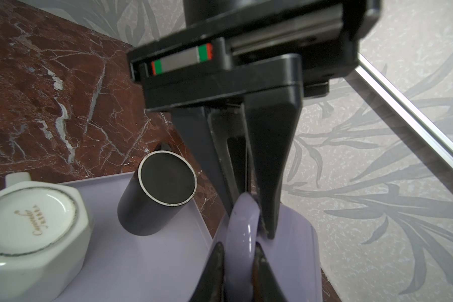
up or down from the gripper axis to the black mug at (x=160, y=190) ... down
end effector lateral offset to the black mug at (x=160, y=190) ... left: 10 cm
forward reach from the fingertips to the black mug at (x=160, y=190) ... 10 cm
